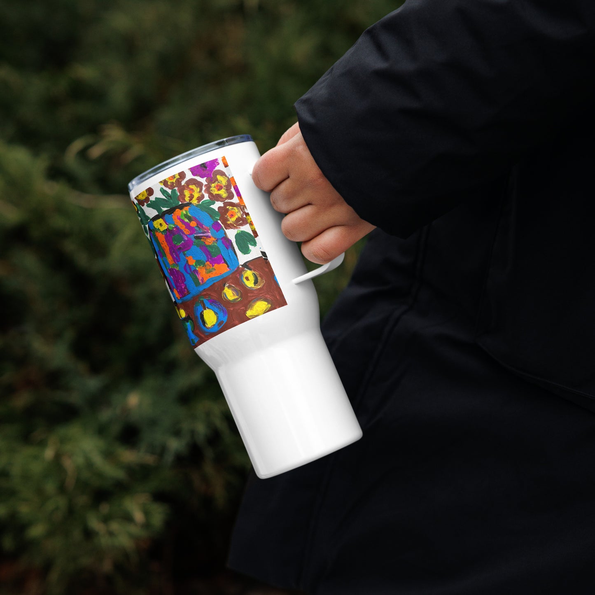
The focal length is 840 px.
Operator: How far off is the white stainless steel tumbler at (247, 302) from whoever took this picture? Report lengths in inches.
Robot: 19.6 inches
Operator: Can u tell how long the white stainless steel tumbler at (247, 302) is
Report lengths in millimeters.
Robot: 200 millimeters
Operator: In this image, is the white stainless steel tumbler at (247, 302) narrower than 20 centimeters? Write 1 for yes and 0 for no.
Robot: 1
